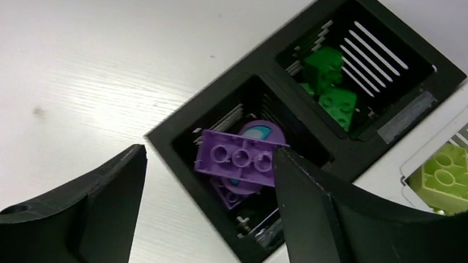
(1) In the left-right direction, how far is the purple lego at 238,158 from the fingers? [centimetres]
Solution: right by 2 cm
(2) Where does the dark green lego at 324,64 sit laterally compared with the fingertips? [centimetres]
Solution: right by 10 cm
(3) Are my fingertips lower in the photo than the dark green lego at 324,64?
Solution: yes
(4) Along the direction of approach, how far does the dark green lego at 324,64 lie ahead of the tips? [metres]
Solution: 0.13 m
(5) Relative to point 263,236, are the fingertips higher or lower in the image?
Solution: higher
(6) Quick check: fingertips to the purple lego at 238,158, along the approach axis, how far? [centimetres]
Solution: 4 cm
